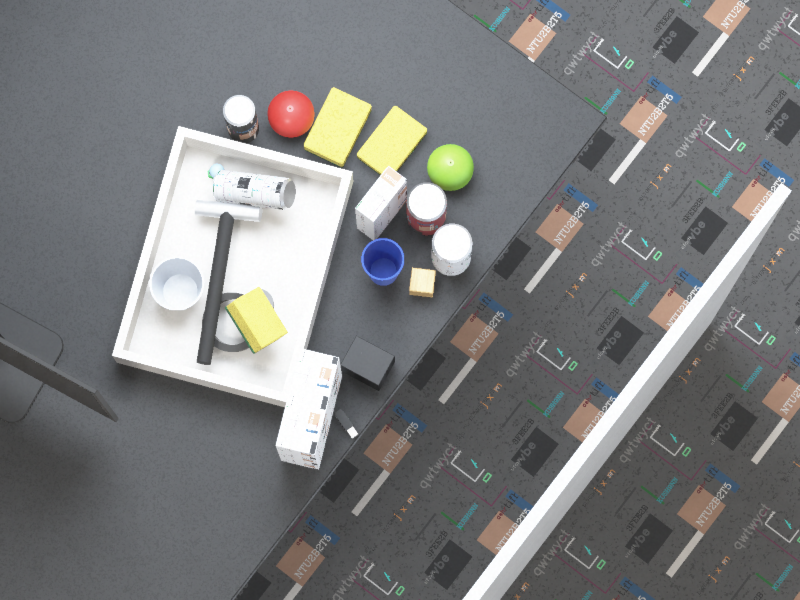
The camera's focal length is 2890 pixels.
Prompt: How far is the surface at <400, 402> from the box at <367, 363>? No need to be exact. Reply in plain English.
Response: Estimated: 102 cm.

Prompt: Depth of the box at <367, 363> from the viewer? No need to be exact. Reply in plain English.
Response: 474 cm.

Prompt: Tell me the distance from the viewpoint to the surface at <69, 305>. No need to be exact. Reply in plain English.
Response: I'd say 483 cm.

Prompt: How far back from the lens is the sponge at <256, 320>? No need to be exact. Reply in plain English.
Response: I'd say 473 cm.

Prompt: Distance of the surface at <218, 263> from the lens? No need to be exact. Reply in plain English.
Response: Maybe 478 cm.

